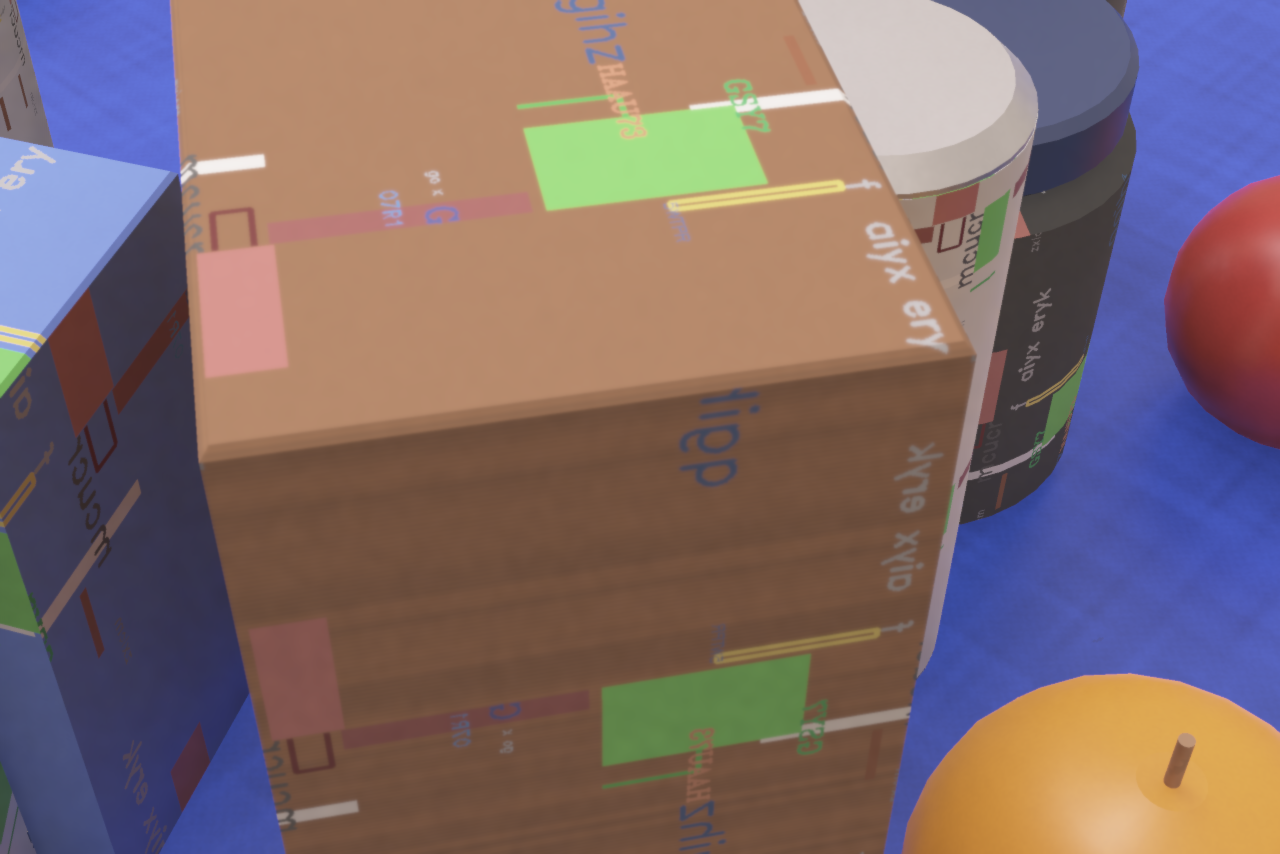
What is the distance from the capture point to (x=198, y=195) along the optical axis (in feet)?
0.49

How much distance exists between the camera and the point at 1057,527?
15.72 inches

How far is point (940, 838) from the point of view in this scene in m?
0.28

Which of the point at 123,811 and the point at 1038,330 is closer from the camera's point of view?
the point at 123,811

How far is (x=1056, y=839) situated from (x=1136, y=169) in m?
0.26

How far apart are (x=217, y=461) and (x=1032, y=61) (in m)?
0.25

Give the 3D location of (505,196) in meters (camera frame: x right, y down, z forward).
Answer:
(-0.011, -0.018, 0.149)

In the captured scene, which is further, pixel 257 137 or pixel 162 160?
pixel 162 160

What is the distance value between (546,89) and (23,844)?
8.36 inches

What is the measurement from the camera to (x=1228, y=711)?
289 millimetres

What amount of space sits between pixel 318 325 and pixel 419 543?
18 millimetres

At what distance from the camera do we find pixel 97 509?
288 mm

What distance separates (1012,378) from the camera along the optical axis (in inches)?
14.35

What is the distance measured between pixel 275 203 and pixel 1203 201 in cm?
37.8

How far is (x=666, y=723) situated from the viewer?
0.16 m

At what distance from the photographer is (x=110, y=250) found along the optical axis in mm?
276

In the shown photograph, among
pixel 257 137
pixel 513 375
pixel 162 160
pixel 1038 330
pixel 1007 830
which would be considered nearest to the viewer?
pixel 513 375

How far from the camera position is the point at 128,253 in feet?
0.92

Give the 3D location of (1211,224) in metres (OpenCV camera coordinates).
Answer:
(0.122, -0.043, 0.400)

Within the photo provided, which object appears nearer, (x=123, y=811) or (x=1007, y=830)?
(x=1007, y=830)

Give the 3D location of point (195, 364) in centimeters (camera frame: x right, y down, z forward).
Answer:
(-3.2, -0.5, 13.5)

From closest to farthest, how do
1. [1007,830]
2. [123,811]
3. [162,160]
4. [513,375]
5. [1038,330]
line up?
[513,375], [1007,830], [123,811], [1038,330], [162,160]

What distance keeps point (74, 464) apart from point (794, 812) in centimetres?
14.5
